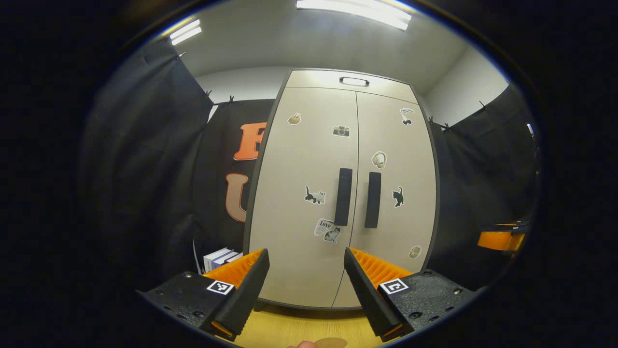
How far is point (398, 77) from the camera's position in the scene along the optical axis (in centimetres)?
118.8

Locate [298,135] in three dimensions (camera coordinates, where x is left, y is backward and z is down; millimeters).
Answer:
(24, -410, -131)

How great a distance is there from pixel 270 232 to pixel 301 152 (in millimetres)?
245

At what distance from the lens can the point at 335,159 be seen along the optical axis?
1.249 feet

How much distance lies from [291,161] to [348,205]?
18.7 cm

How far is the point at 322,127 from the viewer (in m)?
0.41

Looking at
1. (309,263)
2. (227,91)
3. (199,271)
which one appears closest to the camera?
(309,263)

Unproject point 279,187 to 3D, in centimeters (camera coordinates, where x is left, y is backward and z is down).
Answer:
(6.8, -37.6, 2.9)

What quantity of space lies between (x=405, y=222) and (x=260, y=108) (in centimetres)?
114.8

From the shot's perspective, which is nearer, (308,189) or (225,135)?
(308,189)

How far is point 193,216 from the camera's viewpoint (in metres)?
0.76

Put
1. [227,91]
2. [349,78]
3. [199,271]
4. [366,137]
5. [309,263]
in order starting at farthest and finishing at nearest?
[227,91] → [199,271] → [349,78] → [366,137] → [309,263]

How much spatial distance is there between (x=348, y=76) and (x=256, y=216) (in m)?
0.65

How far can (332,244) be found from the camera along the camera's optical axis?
333 millimetres

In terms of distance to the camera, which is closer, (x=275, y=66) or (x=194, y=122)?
(x=194, y=122)

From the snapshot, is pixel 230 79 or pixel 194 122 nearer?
pixel 194 122

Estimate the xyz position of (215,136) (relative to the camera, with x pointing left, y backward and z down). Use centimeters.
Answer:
(66.1, -93.0, -32.9)

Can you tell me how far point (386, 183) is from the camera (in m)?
0.35

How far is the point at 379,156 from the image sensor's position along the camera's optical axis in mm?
368

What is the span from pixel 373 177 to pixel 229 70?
2240mm

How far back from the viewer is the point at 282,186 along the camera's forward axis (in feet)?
1.23

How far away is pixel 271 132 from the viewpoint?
421mm

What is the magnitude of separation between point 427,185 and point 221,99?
1.61 m
